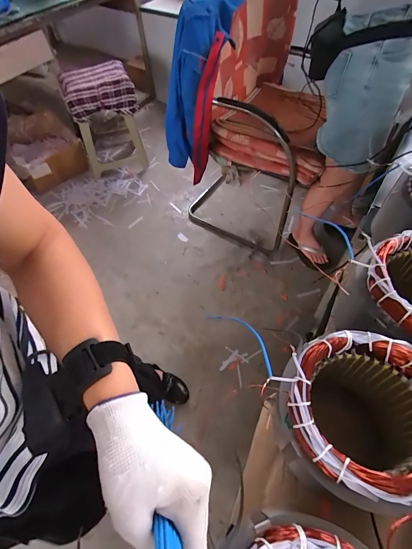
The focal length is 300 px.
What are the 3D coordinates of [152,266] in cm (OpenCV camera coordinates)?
(-28.2, -4.3, 156.5)

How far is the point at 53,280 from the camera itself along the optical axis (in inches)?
10.99

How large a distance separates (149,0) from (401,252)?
2306mm

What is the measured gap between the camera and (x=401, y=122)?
145.0 centimetres

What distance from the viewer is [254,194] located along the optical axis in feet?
5.946

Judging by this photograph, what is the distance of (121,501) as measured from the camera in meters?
0.202

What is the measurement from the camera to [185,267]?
60.48 inches

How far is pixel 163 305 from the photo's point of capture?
1337mm

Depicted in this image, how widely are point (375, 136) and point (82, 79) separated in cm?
148.3

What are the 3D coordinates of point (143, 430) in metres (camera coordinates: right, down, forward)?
(-0.048, 0.117, 0.232)

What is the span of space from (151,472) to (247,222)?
5.164 feet

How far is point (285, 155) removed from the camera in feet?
3.621

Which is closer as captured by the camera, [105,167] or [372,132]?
[372,132]

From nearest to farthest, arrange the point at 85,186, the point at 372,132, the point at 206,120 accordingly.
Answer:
the point at 372,132, the point at 206,120, the point at 85,186

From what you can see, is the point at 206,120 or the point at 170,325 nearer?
the point at 206,120

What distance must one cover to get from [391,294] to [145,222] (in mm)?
1514

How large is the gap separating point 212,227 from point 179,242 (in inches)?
7.82

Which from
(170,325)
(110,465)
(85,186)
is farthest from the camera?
(85,186)

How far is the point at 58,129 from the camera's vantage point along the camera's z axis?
185.6 centimetres

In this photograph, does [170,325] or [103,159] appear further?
[103,159]

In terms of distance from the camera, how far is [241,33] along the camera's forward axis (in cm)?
106.4

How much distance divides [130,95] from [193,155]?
0.643 m

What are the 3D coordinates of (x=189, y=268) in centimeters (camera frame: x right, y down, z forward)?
(-8.4, -3.3, 152.2)
